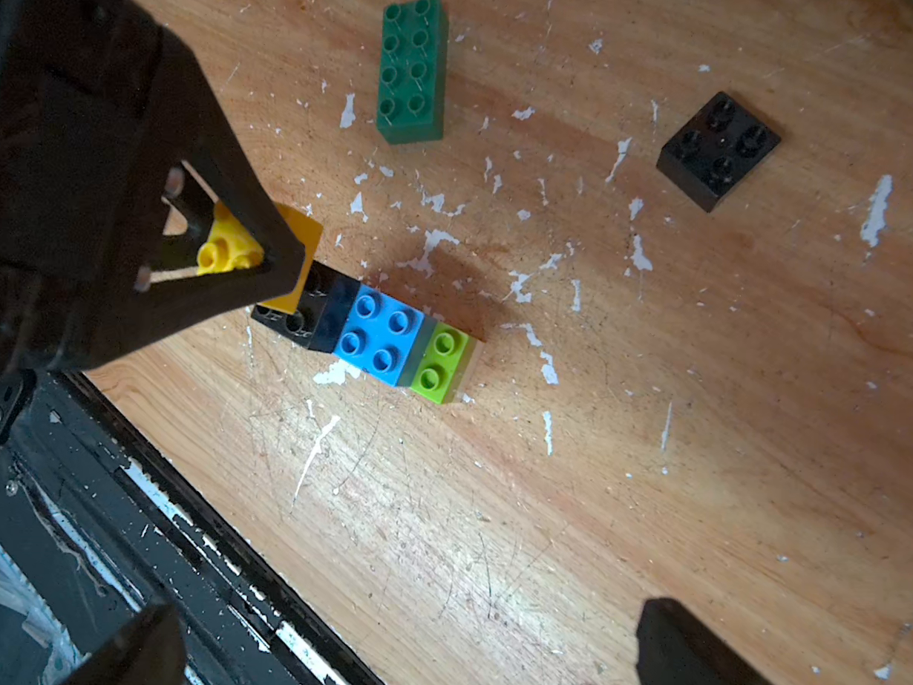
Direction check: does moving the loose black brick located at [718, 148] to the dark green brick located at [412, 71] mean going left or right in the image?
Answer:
left
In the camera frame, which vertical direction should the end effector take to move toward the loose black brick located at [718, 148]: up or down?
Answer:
up
